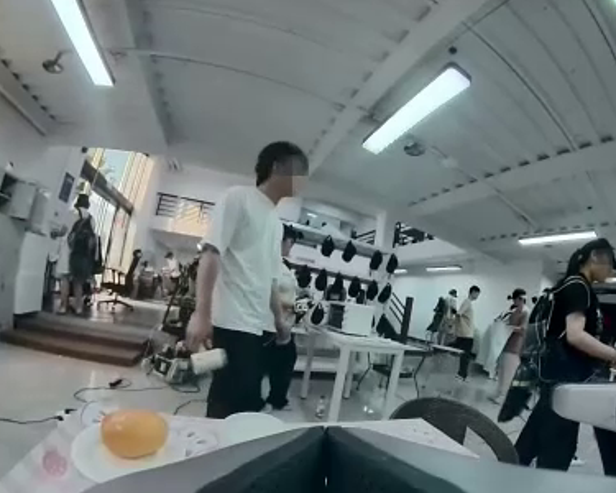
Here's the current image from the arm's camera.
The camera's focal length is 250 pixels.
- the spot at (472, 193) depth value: 11 ft.
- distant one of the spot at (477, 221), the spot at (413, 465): The spot at (477, 221).
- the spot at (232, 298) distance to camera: 3 ft.
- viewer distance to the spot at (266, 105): 9 ft.
